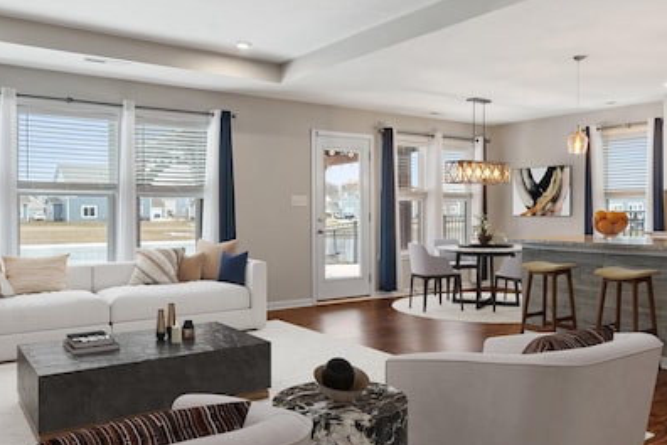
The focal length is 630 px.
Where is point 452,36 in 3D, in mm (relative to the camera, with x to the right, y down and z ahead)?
(938, -1463, 4914)

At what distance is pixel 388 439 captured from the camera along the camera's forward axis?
1.83 metres

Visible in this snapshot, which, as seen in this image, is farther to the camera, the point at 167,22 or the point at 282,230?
the point at 282,230

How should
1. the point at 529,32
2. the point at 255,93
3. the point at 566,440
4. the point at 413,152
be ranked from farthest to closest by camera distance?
the point at 413,152 → the point at 255,93 → the point at 529,32 → the point at 566,440

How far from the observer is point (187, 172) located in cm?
716

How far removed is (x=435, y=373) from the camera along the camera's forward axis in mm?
2155

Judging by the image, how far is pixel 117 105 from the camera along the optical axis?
6.69 metres

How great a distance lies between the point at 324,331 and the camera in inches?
241

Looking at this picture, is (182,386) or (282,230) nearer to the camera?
(182,386)

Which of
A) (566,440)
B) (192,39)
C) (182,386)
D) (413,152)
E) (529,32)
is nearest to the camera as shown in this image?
(566,440)

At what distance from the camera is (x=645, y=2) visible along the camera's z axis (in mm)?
4026

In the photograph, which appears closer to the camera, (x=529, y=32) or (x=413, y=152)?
(x=529, y=32)

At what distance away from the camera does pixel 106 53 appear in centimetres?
581

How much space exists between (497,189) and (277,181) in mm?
3729

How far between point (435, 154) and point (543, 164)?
1546mm

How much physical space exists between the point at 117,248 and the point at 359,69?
10.2 feet

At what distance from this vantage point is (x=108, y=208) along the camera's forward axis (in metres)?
6.68

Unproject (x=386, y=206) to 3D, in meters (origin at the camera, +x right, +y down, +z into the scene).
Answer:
(0.72, -0.21, 8.43)

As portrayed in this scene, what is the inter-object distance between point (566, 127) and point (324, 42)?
4.14m

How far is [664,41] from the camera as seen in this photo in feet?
16.1

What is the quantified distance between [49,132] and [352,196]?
366cm

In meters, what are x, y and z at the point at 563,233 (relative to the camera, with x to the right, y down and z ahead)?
(3.17, 0.15, 8.46)

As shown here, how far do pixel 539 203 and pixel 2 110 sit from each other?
662 cm
